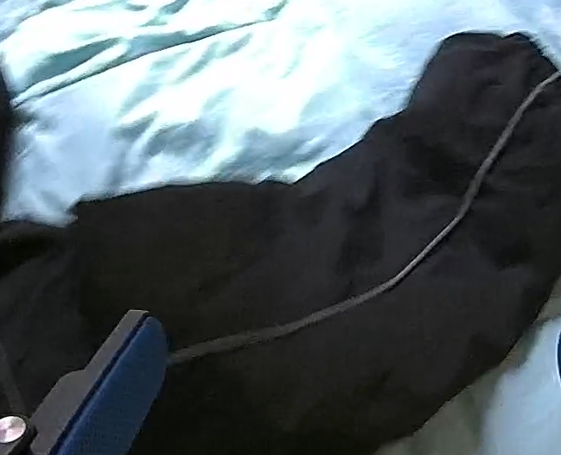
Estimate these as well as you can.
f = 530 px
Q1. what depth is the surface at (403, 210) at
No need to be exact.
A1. roughly 31 cm

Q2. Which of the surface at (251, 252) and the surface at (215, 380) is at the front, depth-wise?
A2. the surface at (215, 380)

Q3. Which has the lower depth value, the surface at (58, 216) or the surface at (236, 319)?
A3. the surface at (236, 319)

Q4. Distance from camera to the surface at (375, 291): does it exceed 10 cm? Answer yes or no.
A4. yes

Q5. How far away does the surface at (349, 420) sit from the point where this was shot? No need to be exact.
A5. roughly 26 cm

